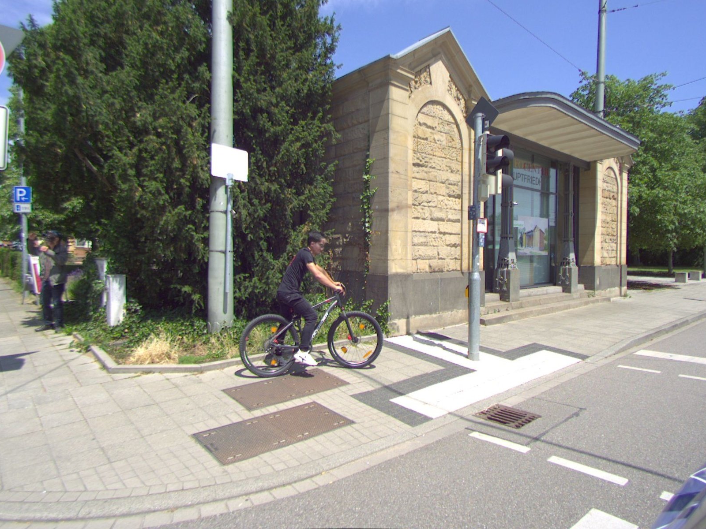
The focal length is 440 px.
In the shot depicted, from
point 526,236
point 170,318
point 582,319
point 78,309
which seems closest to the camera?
point 170,318

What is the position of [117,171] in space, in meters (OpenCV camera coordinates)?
(-3.15, -1.20, 5.84)

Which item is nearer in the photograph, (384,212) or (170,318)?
(170,318)

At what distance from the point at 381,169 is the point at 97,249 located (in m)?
5.08

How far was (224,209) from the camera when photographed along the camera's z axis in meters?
6.20

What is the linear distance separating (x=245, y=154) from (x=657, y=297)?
1392cm

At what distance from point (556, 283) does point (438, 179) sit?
6.35 meters

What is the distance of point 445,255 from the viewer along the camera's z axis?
8.46 m

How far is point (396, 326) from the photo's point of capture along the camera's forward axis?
736cm

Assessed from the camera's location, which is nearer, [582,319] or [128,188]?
[128,188]

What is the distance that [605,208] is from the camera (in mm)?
13794

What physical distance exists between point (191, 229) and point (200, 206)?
1.11 ft

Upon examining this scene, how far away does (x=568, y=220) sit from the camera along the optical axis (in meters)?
12.4

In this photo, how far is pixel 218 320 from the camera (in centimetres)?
620

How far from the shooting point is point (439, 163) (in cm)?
829

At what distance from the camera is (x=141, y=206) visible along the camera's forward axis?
613cm

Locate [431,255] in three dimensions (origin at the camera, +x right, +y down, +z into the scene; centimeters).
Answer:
(146, -17, 818)

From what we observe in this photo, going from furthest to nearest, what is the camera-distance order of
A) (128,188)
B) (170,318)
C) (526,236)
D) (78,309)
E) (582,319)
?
(526,236) > (582,319) > (78,309) > (170,318) > (128,188)

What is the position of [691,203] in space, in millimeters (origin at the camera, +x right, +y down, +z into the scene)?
(12954, -2230, 16748)

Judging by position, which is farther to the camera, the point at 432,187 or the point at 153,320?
the point at 432,187

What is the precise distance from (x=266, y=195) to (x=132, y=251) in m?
2.15

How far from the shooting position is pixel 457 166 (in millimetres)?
8631

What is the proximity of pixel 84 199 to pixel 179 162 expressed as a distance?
3.23 metres
